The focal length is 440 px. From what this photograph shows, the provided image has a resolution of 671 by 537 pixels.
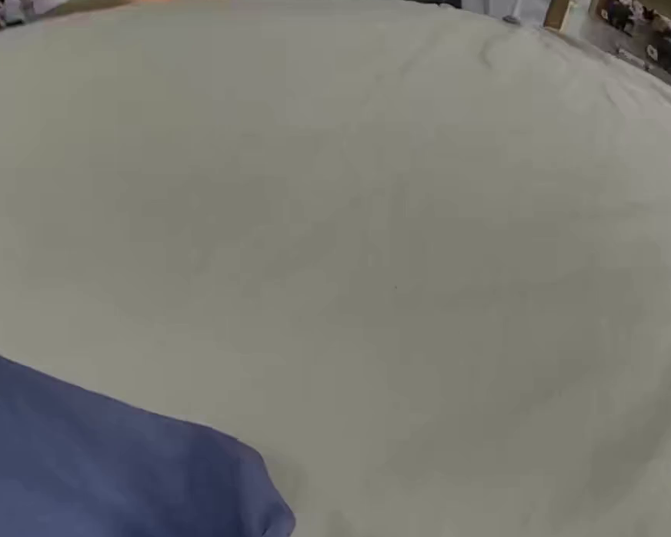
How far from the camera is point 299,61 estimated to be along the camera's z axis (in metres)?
0.339

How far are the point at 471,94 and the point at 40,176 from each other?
0.994ft

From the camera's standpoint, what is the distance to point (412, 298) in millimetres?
173

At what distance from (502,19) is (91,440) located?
2.271 feet

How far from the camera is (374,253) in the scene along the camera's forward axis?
18.8cm

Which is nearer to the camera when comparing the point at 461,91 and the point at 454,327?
the point at 454,327

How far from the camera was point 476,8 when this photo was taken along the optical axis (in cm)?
92.0

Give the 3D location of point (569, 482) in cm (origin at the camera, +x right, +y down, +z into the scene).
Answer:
(8.4, 6.8, 12.7)

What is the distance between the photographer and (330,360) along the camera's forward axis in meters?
0.150

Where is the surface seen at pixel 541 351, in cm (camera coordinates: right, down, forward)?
(8.3, 2.9, 16.3)

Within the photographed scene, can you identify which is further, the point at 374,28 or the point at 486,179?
the point at 374,28

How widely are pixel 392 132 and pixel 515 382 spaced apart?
16.7 centimetres

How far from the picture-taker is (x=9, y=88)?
32.6 cm

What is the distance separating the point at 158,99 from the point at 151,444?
0.237 meters

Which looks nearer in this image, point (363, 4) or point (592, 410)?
point (592, 410)

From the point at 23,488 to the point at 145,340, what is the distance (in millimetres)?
90

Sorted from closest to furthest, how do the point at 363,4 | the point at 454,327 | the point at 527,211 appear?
the point at 454,327 → the point at 527,211 → the point at 363,4

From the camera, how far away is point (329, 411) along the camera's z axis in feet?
0.447

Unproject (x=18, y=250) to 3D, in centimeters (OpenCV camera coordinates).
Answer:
(-15.0, -1.6, 17.5)

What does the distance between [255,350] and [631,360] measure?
0.161 m

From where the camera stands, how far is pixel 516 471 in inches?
5.06

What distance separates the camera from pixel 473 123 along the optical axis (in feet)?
0.935

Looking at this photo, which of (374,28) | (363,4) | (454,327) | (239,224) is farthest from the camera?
(363,4)
